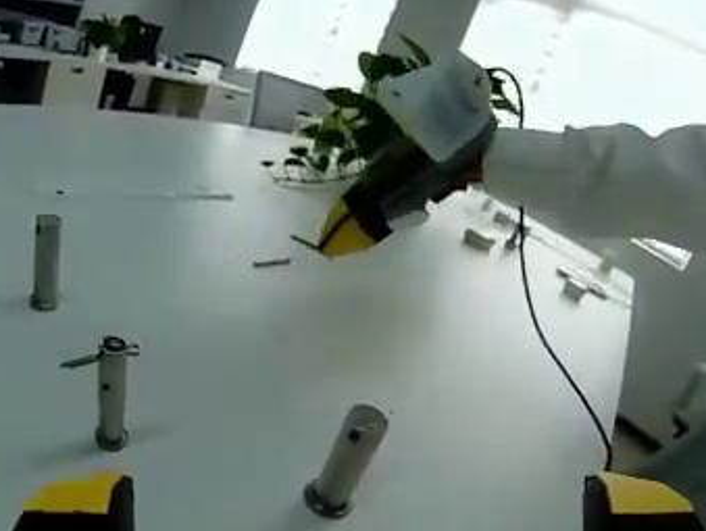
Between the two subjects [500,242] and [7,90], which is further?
[7,90]

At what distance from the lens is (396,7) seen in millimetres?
2754

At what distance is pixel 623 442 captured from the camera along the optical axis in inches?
71.28

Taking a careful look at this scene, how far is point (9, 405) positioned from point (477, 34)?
9.549 feet

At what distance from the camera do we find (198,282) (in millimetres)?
371

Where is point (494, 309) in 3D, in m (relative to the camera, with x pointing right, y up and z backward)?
(0.197, -0.059, -0.588)

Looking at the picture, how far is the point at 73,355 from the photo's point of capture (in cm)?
23.2

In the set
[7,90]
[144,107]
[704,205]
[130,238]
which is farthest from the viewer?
[144,107]

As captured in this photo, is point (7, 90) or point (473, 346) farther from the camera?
point (7, 90)

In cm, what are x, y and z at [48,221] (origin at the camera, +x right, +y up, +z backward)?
(-19.8, 3.1, -23.7)

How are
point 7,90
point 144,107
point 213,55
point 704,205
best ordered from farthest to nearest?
1. point 213,55
2. point 144,107
3. point 7,90
4. point 704,205

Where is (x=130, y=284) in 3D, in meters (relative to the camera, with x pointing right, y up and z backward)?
(-0.181, -0.014, -0.326)

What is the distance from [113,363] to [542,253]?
1.203 m

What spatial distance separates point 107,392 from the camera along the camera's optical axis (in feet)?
0.567

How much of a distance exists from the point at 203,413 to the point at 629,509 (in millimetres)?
224

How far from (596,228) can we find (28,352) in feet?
1.406

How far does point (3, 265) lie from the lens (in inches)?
10.72

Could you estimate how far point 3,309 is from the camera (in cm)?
23.3

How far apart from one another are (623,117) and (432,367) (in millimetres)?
2300

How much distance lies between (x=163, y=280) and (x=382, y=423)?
24.5cm

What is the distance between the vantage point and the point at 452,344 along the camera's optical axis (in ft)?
1.446

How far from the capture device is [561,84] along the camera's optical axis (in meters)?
2.168
